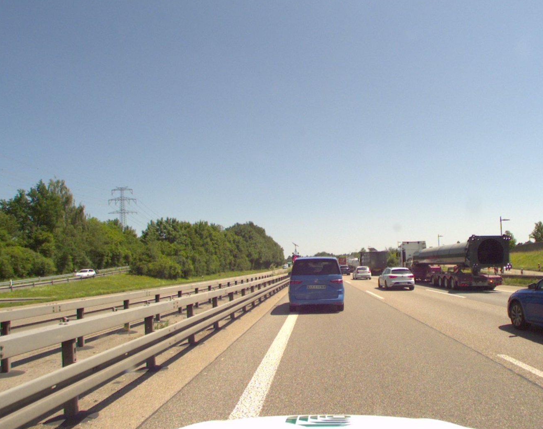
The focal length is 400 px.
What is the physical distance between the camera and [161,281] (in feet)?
223

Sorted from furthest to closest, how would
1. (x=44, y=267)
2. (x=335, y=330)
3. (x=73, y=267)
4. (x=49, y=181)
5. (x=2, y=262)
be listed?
(x=49, y=181), (x=73, y=267), (x=44, y=267), (x=2, y=262), (x=335, y=330)

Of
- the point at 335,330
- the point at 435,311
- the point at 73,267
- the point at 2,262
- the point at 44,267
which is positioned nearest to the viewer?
the point at 335,330

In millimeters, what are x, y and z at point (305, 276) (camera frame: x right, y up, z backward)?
(1175, -2008, -12722)

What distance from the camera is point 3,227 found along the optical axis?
68.1 m

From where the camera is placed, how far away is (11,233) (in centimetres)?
7069

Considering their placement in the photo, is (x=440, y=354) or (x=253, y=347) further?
(x=253, y=347)

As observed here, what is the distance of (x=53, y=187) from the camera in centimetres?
8493

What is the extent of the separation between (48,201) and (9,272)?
1813 centimetres

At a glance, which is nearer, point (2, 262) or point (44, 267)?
point (2, 262)

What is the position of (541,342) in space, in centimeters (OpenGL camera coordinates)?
(508, -235, -678)

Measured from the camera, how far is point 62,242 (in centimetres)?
7992

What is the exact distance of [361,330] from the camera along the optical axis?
8.94 metres

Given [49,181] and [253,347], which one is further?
[49,181]

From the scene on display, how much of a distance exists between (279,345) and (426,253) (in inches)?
1054

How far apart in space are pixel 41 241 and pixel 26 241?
6.76 feet

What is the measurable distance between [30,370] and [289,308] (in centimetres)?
929

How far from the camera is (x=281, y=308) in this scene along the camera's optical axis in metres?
14.7

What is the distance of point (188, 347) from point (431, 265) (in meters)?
31.5

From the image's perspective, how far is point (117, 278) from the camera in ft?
214

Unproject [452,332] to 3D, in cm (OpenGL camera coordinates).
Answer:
(402, -255, -821)

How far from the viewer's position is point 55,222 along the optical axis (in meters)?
75.3

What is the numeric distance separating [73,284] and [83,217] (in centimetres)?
3505
